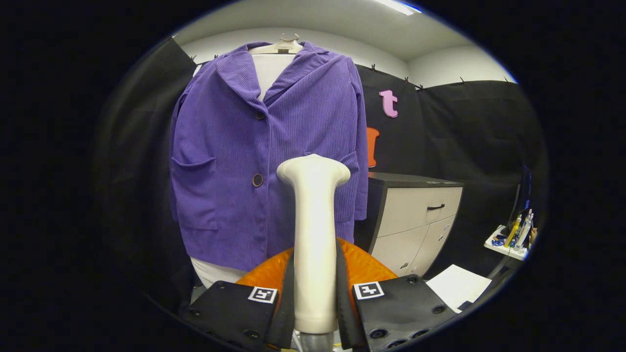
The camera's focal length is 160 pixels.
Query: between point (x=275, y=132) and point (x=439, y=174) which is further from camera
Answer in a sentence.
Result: Point (x=439, y=174) is more distant.
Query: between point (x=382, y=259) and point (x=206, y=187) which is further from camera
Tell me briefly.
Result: point (x=382, y=259)
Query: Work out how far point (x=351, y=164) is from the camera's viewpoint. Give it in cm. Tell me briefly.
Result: Roughly 27.3 centimeters.
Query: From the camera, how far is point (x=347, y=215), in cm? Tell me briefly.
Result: Somewhere near 29.3 centimeters.
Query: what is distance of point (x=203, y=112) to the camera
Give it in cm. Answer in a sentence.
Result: It's roughly 21.6 centimeters from the lens.
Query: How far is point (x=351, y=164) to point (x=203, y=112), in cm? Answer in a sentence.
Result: My estimate is 30.3 centimeters.
